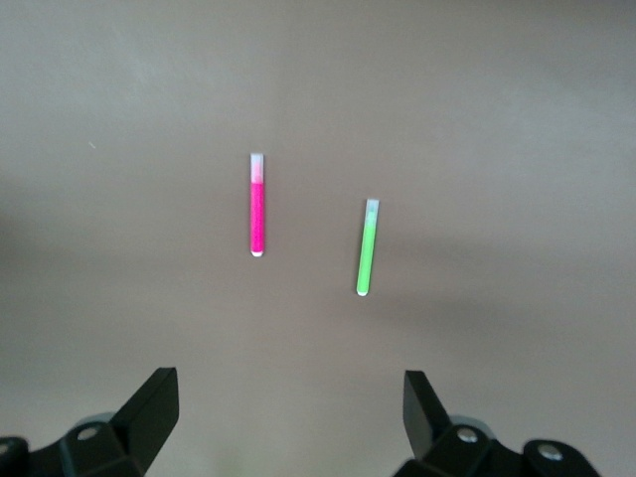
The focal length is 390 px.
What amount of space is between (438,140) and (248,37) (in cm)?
26.5

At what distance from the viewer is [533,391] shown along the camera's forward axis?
0.58m

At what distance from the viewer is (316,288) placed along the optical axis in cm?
53.4

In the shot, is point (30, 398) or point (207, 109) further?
point (30, 398)

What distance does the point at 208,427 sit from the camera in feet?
1.91

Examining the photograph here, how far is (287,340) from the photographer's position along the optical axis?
1.808ft

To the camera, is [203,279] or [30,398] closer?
[203,279]

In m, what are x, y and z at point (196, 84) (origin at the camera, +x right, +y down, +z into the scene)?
(-0.152, -0.190, 0.468)

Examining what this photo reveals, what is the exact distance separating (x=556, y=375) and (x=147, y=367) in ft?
1.99

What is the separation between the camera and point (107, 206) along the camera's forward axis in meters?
0.50

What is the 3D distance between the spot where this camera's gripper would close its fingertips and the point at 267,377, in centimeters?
43.1

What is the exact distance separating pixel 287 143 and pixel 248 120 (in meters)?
0.06

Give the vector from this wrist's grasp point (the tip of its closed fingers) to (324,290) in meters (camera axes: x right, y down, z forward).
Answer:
(0.016, 0.010, 0.371)

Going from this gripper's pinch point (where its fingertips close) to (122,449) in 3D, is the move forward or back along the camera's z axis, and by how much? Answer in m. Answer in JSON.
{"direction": "back", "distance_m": 0.056}

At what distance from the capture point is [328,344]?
554 millimetres

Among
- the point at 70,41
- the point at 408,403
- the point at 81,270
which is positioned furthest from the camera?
the point at 81,270

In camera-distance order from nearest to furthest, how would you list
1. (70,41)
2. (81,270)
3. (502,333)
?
(70,41)
(81,270)
(502,333)

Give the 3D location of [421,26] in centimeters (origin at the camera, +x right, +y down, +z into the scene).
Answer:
(12.2, -25.7, 45.8)

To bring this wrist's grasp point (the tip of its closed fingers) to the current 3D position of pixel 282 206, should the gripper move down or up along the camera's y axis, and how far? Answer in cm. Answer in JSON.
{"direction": "up", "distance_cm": 10.4}

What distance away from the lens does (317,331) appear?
54.9cm

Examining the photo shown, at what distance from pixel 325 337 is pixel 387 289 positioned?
0.367 feet

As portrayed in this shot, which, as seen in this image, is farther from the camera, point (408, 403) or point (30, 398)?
point (30, 398)

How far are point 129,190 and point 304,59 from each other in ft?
0.91

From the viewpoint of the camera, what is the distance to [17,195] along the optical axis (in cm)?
49.5

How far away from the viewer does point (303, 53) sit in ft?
1.52

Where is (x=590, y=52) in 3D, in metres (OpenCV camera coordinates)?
(0.333, -0.231, 0.469)

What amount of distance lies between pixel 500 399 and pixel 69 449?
2.032 ft
